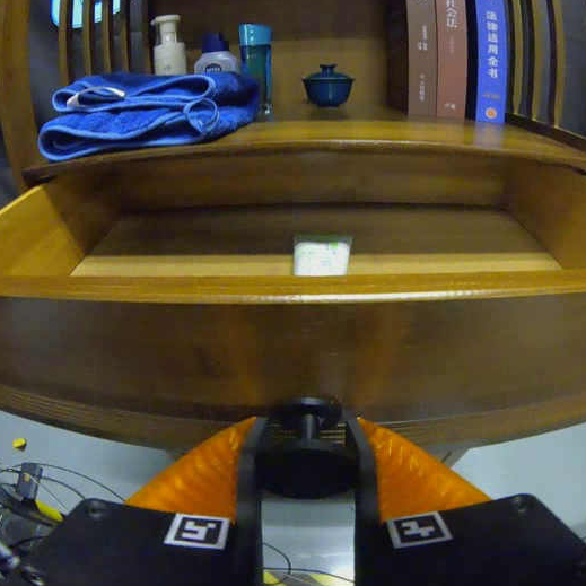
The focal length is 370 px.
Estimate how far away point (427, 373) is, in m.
0.13
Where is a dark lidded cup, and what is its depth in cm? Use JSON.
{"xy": [328, 86], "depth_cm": 41.6}
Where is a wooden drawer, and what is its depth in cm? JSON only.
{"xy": [313, 337], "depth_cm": 11.7}
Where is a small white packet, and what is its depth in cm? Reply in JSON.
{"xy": [322, 254], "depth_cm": 32.3}
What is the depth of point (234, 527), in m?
0.07
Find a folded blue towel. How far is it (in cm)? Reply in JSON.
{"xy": [149, 113], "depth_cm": 24.7}
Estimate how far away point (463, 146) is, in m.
0.24
